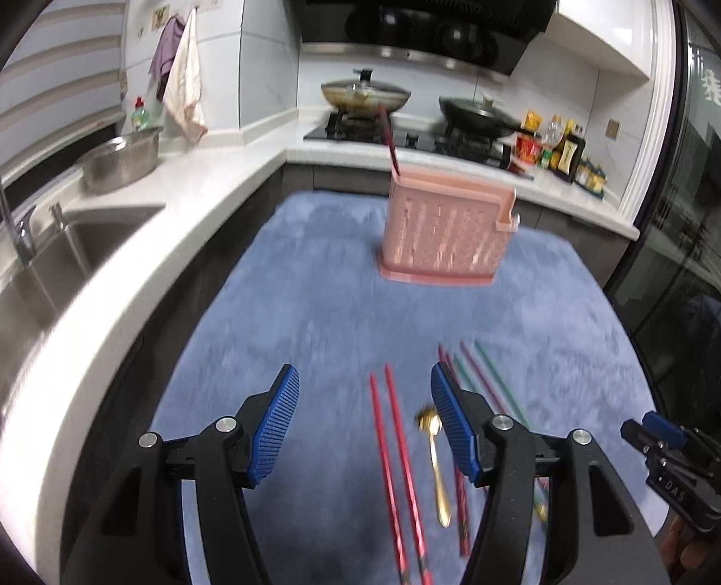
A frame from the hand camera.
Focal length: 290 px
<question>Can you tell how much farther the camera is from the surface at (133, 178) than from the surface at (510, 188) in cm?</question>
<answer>13.5 cm</answer>
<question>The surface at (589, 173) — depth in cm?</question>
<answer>87.7 cm</answer>
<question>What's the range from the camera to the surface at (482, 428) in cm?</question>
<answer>7.1 cm</answer>
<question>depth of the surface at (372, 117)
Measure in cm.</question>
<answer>89.3 cm</answer>
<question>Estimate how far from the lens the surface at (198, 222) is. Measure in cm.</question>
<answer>36.9 cm</answer>
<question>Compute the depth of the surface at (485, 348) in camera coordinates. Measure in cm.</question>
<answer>32.7 cm</answer>
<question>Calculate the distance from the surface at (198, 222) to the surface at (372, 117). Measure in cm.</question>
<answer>79.5 cm</answer>
